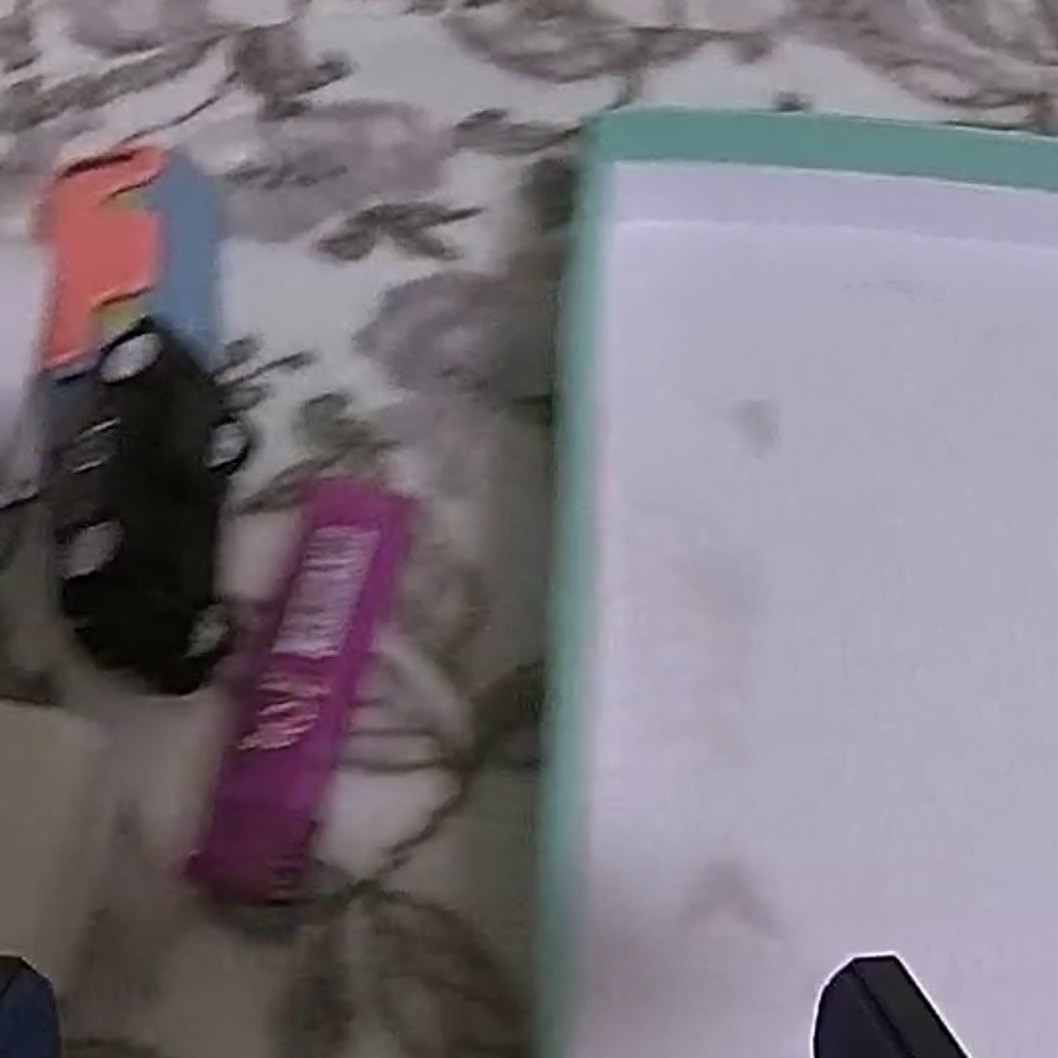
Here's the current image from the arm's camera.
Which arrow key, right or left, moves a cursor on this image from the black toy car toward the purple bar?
right
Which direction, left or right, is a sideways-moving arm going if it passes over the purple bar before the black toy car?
left
